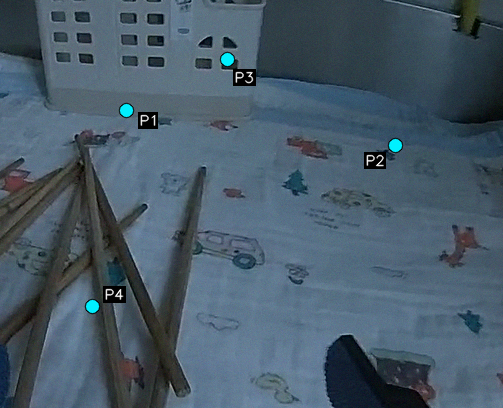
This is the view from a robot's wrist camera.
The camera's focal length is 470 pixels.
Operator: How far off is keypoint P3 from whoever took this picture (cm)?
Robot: 37.9 cm
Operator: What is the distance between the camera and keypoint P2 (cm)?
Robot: 41.0 cm
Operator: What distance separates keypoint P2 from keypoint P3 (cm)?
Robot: 16.5 cm
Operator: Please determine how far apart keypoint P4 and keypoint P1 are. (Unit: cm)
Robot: 21.8 cm
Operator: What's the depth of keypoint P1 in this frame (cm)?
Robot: 39.9 cm
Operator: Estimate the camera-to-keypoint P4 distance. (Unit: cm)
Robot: 23.1 cm
